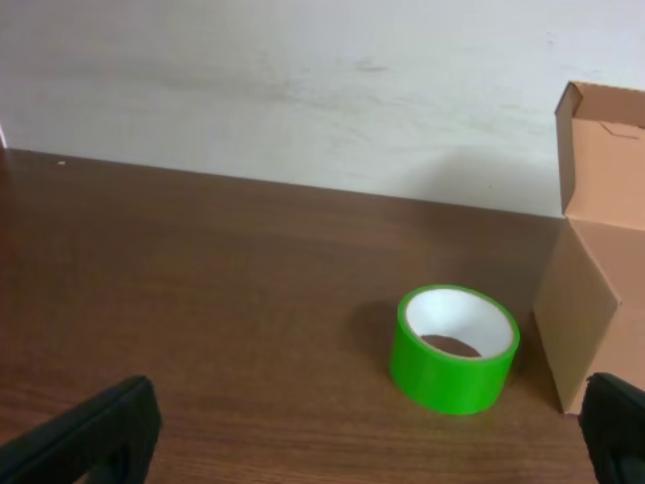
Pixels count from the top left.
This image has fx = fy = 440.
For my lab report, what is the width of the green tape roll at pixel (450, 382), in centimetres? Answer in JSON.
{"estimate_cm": 8.1}
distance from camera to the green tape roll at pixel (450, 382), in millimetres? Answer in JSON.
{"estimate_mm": 295}
